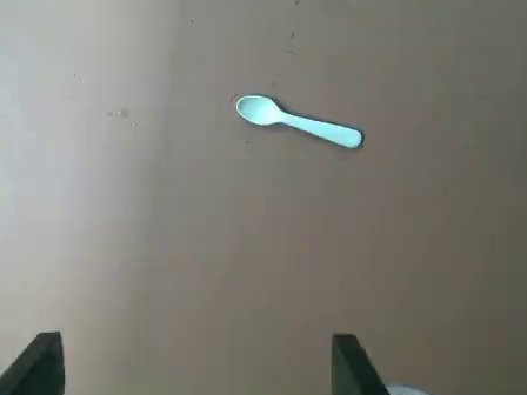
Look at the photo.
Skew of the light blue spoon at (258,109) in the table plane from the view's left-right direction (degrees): 15
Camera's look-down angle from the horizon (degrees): 74
